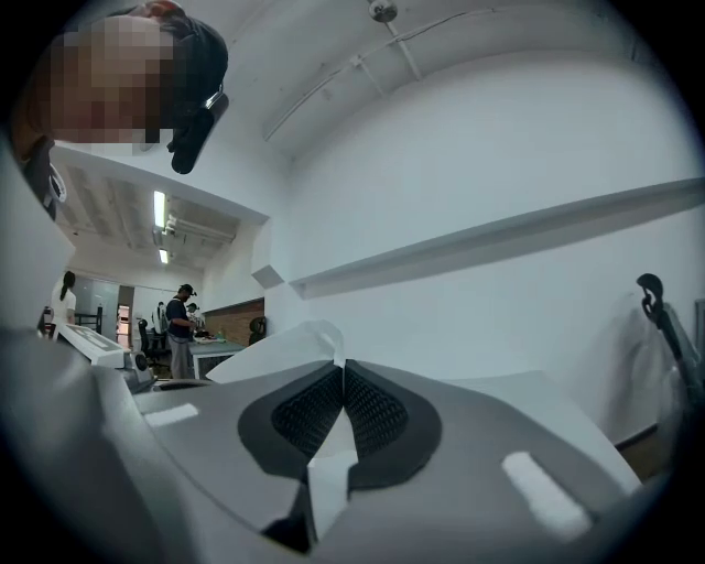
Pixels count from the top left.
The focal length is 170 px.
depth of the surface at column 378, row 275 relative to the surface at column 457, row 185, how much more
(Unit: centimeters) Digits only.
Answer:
37.8
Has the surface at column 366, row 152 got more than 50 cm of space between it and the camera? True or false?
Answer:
True.
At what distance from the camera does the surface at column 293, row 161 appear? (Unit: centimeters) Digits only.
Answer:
178.2
